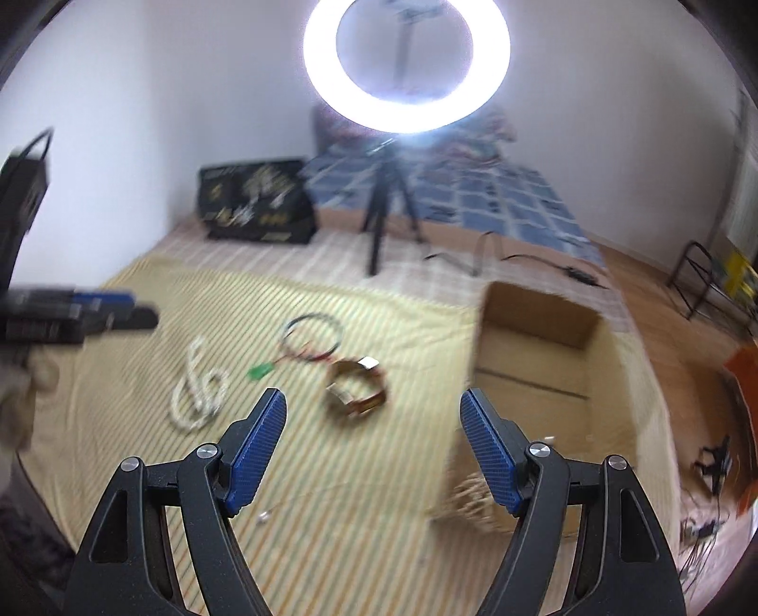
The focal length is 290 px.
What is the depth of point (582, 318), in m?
0.292
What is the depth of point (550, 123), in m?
1.057
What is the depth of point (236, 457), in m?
0.070
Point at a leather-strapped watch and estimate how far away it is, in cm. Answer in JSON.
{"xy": [367, 368], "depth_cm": 28.8}
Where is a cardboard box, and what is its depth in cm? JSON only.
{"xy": [545, 362], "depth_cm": 29.8}
